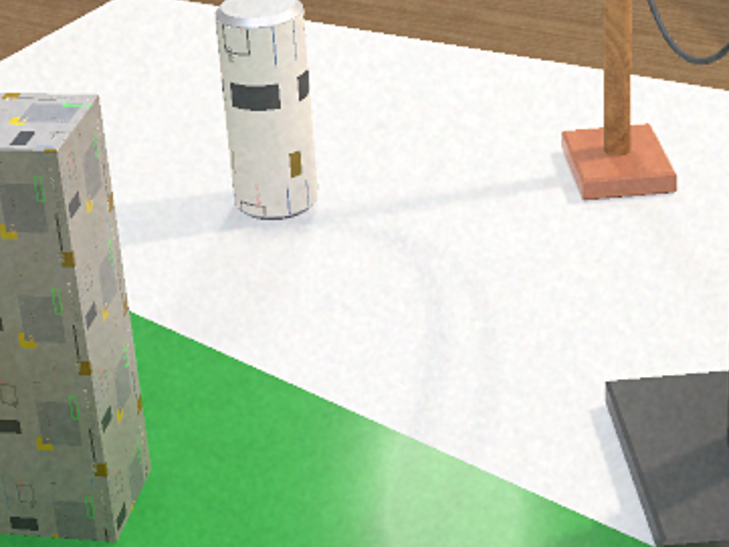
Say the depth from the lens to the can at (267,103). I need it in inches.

41.0 inches

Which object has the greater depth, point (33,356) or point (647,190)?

Point (647,190)

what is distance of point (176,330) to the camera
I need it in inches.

38.5 inches

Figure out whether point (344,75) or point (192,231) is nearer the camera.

Point (192,231)

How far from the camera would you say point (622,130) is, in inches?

42.9 inches

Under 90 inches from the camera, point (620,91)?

Yes

